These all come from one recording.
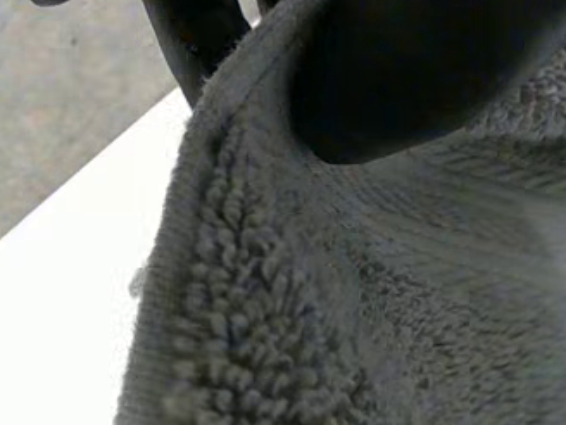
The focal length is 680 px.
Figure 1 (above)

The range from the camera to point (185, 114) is 61.2 centimeters.
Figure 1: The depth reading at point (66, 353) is 40.3 centimeters.
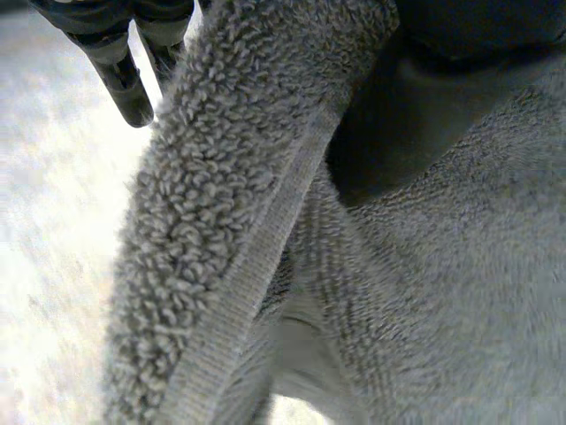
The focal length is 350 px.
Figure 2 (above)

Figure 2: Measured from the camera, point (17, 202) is 94.6 centimeters away.
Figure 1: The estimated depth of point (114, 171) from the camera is 60.8 centimeters.
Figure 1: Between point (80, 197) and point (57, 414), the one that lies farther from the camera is point (80, 197).
